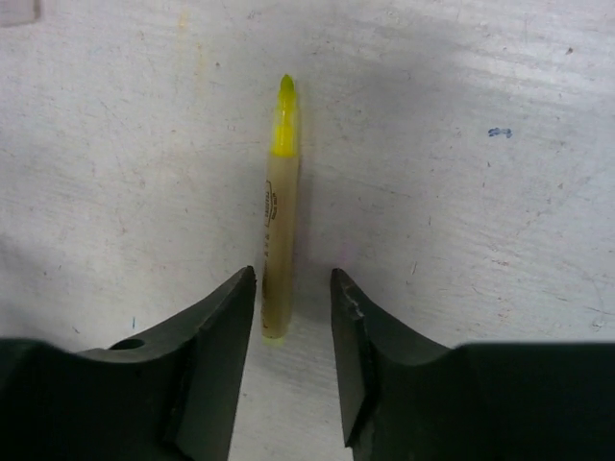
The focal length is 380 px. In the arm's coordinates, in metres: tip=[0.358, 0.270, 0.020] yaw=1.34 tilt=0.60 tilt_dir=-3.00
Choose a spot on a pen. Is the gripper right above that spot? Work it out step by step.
Pen: pixel (282, 165)
Spot straight below the gripper: (292, 277)
Offset right in the picture ~ -0.002 m
Offset up in the picture ~ 0.045 m
Picture right, in the arm's axes = (cos(yaw), sin(yaw)) = (cos(1.34), sin(1.34)) = (0.229, 0.973)
Picture up, in the arm's axes = (-sin(yaw), cos(yaw)) = (-0.973, 0.229)
Move = offset right * picture right + offset up * picture up = -0.002 * (0.229, 0.973) + 0.045 * (-0.973, 0.229) = (-0.044, 0.008) m
Target = tip + move = (0.358, 0.270) + (-0.044, 0.008) = (0.314, 0.278) m
Length of the move = sqrt((-0.044)**2 + 0.008**2) = 0.045 m
Lined up (within 0.02 m)? 0.045 >= 0.02, so no
